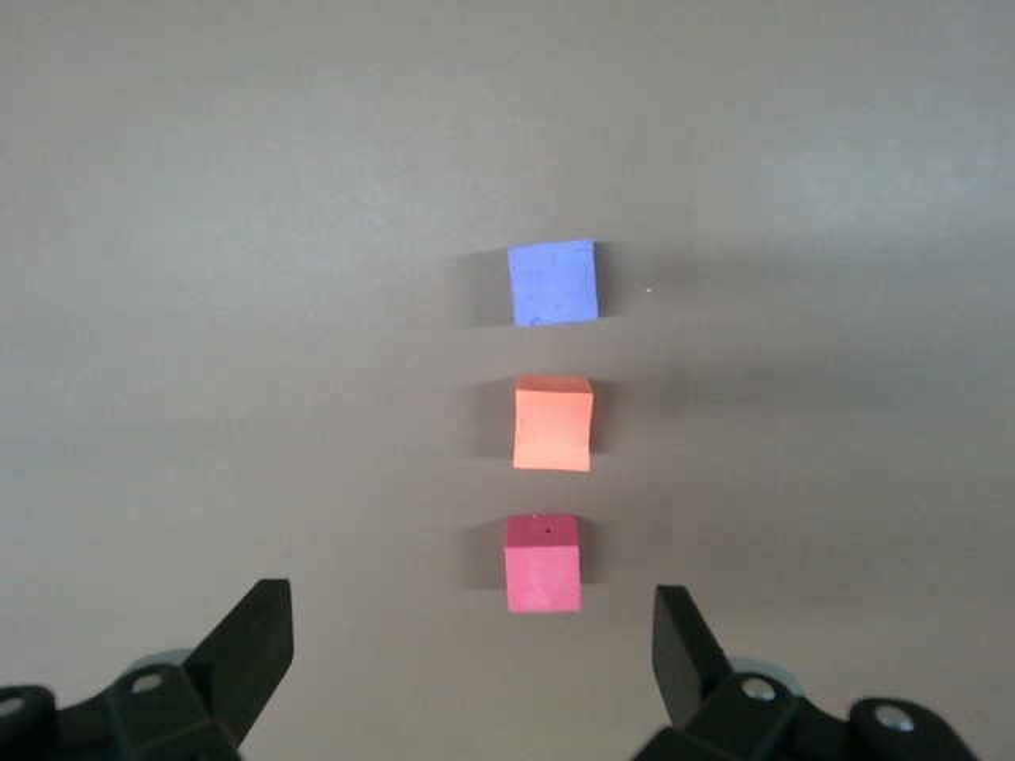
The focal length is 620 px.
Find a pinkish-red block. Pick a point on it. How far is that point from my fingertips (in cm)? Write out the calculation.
Where the fingertips would meet: pixel (473, 619), depth ≈ 16.4 cm
Pinkish-red block: pixel (541, 543), depth ≈ 50.2 cm
Forward = object depth − fingertip depth = 50.2 − 16.4 = 33.8 cm
Right of the fingertips ≈ 3.4 cm
Down from the fingertips ≈ 6.5 cm
Total distance = √(forward² + right² + down²) = √(33.8² + 3.4² + 6.5²) = 34.6 cm
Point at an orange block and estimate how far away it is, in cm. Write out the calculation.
Location: (551, 405)
Edge pixels: (516, 422), (591, 424)
Size in pixels = √((591 − 516)² + (424 − 422)²) = 75 px
Actual size ≈ 5.7 cm
Distance = focal length × actual size ÷ size in pixels = 620 × 5.7 ÷ 75 = 47.1 cm
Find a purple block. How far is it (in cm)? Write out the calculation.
Location: (551, 273)
Edge pixels: (512, 286), (594, 279)
Size in pixels = √((594 − 512)² + (286 − 279)²) = 82 px
Actual size ≈ 6.0 cm
Distance = focal length × actual size ÷ size in pixels = 620 × 6.0 ÷ 82 = 45.4 cm
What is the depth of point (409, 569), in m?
0.566
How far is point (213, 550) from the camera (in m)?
0.566
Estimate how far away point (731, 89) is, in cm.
46.9
